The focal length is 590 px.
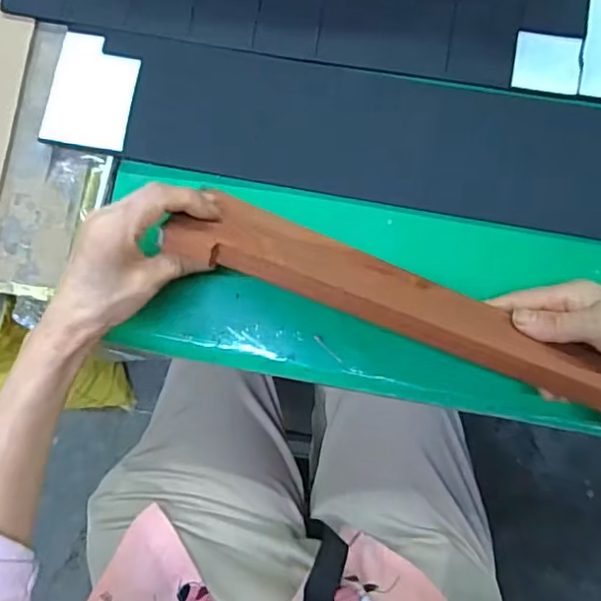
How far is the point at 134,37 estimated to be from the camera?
17.37 inches

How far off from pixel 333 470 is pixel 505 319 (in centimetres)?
26.8

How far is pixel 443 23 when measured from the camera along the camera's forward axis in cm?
45.1

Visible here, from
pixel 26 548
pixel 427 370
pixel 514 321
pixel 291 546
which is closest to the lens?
pixel 26 548

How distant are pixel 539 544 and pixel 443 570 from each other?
704 millimetres

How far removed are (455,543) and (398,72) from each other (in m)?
0.379

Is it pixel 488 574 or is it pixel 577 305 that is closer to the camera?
pixel 577 305

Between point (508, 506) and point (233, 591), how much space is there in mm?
791

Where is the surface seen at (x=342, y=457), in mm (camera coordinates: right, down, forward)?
(40, 154, 577)

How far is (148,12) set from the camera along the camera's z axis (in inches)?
17.50

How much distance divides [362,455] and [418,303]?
241mm

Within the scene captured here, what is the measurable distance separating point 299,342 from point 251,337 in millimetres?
35

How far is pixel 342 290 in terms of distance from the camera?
364 mm

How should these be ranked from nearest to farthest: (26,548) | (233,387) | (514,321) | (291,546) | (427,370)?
(26,548) < (514,321) < (427,370) < (291,546) < (233,387)

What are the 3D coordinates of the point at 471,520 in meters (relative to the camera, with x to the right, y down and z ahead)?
(0.149, 0.193, 0.521)

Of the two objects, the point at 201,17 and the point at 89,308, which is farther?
the point at 201,17

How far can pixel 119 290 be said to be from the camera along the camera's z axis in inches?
13.91

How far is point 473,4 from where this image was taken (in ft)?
1.482

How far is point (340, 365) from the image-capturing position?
0.426 m

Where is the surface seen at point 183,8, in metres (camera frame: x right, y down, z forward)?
(-0.090, -0.224, 0.446)

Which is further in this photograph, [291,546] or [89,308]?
[291,546]

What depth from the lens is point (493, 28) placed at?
1.471 feet

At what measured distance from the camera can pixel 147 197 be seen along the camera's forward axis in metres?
0.342
